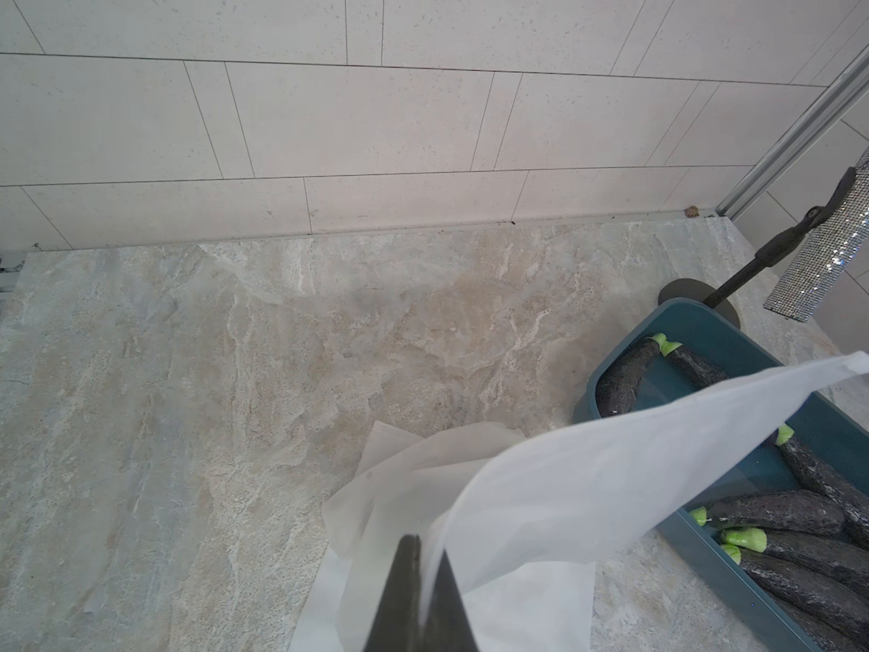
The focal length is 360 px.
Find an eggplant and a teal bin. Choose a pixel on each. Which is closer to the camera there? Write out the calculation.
Eggplant: at (799, 510), depth ≈ 37.1 cm
Teal bin: at (701, 327), depth ≈ 46.0 cm
Depths: 37.1 < 46.0
Answer: eggplant
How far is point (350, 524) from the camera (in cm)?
33.6
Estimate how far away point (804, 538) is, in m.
0.36
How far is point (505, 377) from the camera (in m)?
0.44
